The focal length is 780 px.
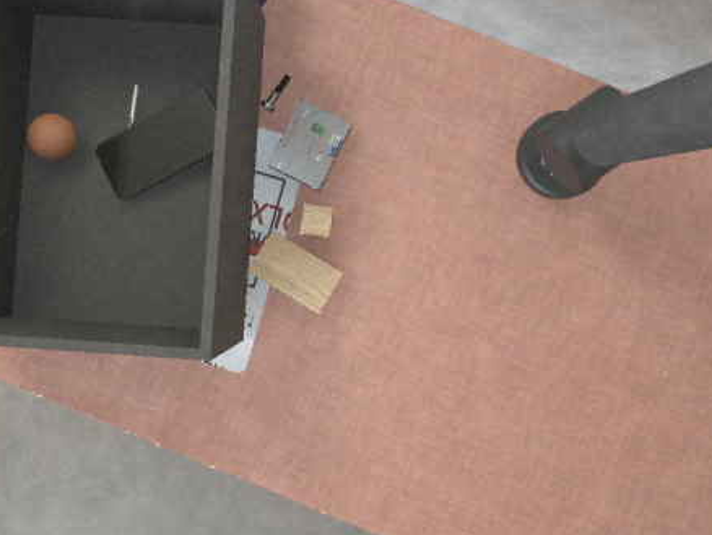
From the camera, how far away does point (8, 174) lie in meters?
0.932

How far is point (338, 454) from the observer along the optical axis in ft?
3.193

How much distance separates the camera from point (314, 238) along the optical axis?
0.974m

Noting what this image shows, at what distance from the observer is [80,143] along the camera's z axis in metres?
0.970

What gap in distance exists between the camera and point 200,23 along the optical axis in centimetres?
96.7

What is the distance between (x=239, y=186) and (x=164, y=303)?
205 mm

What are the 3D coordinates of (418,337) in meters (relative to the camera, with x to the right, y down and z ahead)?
(0.077, 0.086, 0.974)

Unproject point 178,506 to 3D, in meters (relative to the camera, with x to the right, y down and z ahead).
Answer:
(-0.423, 0.567, 1.868)

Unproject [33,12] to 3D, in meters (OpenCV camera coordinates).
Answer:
(-0.401, -0.317, 0.963)

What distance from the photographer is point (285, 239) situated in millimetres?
934

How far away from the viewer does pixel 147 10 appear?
92.9 centimetres

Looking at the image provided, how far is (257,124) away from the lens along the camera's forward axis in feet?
3.171

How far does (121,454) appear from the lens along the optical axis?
1.868 metres
